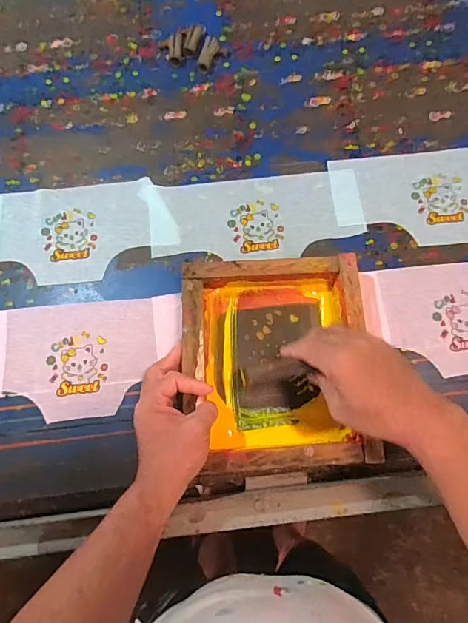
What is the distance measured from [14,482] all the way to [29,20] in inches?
29.91

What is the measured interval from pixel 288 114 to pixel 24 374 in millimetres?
549

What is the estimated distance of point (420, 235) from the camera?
61.6cm

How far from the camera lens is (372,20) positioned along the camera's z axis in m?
0.746

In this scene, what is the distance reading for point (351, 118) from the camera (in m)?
0.680

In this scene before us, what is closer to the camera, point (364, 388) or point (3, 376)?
point (364, 388)

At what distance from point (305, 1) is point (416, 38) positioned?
20.5cm

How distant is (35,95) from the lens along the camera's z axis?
0.704 metres

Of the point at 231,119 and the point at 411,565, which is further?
the point at 411,565

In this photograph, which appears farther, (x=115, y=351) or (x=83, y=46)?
(x=83, y=46)

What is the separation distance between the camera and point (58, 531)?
1.699ft

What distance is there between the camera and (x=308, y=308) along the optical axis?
0.583 m

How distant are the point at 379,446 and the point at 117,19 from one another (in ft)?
2.647

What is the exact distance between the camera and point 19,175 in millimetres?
652

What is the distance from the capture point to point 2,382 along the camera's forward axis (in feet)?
1.827

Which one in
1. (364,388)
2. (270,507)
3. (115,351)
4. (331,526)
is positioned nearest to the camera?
(364,388)

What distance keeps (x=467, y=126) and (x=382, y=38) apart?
21.7 centimetres

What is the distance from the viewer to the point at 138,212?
62.5 centimetres

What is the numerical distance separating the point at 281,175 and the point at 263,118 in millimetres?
112

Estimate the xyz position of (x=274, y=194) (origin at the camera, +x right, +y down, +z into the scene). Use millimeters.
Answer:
(60, -174, 638)

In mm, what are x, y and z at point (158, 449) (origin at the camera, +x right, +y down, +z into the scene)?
(-78, 142, 446)

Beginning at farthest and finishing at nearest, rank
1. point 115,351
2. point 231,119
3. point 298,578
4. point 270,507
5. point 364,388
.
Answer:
point 231,119, point 115,351, point 270,507, point 298,578, point 364,388

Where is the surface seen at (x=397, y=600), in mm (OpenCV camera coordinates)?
(485, 860, 1286)
